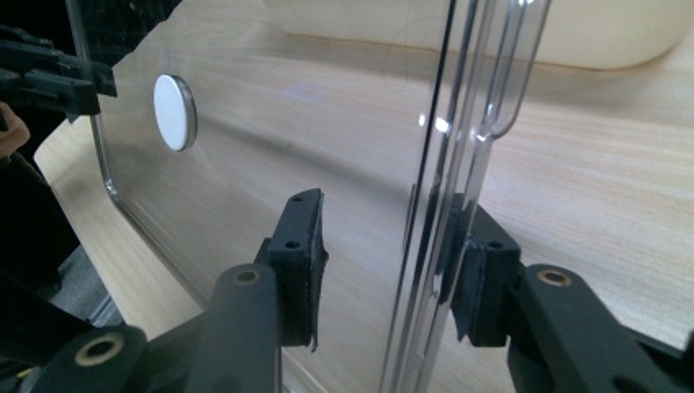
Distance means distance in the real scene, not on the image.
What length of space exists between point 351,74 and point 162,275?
18.5 centimetres

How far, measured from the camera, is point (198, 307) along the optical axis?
0.660 feet

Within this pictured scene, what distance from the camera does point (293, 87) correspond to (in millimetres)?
273

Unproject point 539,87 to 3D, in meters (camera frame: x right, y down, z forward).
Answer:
(0.097, -0.054, 0.177)

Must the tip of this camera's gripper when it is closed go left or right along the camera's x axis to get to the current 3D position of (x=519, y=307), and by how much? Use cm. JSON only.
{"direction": "right", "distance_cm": 2.6}

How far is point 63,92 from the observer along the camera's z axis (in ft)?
0.775

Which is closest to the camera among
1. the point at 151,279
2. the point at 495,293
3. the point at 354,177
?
the point at 495,293

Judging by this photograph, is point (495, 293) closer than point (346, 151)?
Yes

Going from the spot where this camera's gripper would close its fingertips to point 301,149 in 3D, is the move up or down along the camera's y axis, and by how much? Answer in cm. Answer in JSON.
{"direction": "up", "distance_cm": 3.7}

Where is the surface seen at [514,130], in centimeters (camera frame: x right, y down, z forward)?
(8.1, -3.2, 17.2)

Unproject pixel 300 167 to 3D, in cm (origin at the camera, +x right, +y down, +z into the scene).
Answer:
(-2.9, -1.8, 22.3)

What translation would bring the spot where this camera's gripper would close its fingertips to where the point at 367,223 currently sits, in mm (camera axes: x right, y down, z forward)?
(2, 7, 68)

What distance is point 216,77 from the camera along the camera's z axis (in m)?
0.340

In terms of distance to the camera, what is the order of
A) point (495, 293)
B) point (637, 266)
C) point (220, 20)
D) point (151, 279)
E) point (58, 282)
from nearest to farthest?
1. point (495, 293)
2. point (637, 266)
3. point (151, 279)
4. point (220, 20)
5. point (58, 282)

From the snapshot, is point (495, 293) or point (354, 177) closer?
point (495, 293)

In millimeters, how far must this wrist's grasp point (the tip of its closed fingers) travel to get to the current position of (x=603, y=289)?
86

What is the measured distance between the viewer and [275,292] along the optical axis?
64mm

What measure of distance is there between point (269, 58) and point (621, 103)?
0.260m

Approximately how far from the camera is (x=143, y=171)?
30.3 cm

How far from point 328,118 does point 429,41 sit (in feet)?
0.257

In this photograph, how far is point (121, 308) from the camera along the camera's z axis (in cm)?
22.9

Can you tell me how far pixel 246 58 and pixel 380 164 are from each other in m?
0.210

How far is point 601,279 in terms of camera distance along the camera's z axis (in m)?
0.125

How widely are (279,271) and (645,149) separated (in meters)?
0.154

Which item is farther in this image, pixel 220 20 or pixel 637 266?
pixel 220 20

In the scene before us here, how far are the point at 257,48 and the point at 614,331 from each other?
34.4 cm

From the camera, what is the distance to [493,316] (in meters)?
0.076
